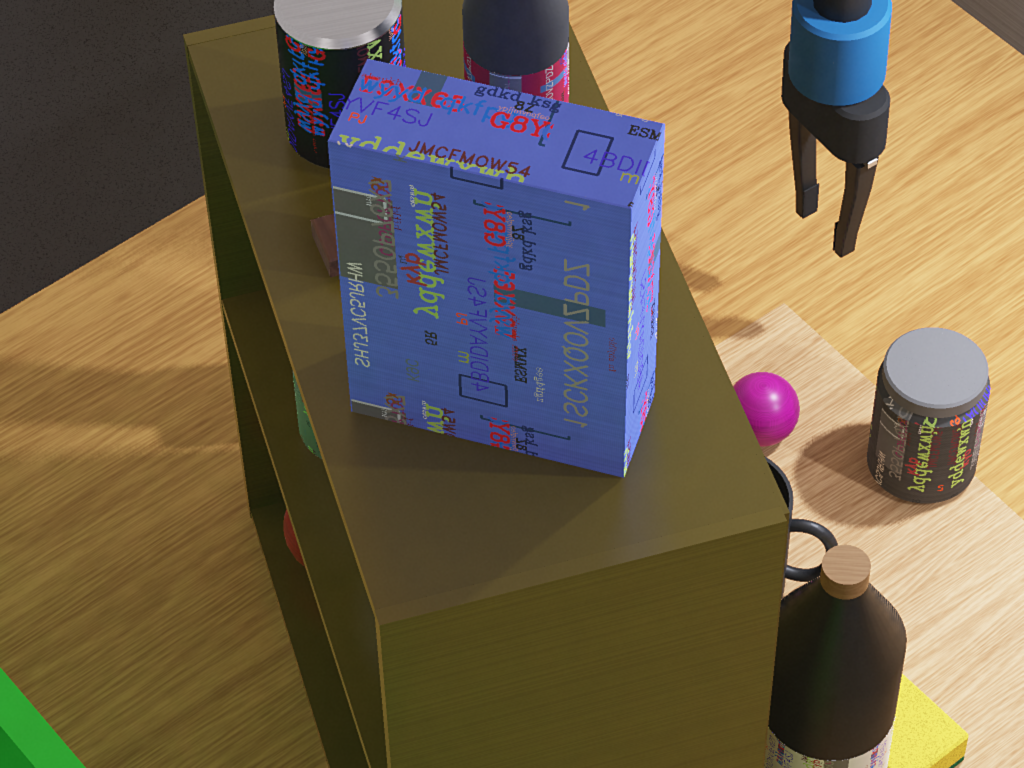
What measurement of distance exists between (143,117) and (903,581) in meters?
1.467

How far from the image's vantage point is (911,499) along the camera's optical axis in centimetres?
223.7

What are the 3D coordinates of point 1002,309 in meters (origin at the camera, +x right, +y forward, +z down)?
(0.388, 2.365, -0.059)

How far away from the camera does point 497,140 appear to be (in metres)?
1.502

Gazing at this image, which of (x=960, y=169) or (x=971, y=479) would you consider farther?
(x=960, y=169)

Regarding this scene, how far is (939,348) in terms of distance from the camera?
2.187 meters

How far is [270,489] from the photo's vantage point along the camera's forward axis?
2.226 metres

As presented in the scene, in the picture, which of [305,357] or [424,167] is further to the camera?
[305,357]

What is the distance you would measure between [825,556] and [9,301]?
159.4cm

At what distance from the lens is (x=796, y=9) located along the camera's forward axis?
2077 millimetres

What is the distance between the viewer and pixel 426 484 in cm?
164.4

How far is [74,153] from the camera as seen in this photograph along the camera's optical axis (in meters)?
3.372

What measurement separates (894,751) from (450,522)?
1.853 feet

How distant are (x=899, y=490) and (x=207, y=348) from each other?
1.809 feet

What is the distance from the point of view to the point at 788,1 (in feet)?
8.482

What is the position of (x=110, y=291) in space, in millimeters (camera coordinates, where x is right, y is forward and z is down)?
(-320, 2388, -74)

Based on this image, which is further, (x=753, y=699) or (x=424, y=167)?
(x=753, y=699)
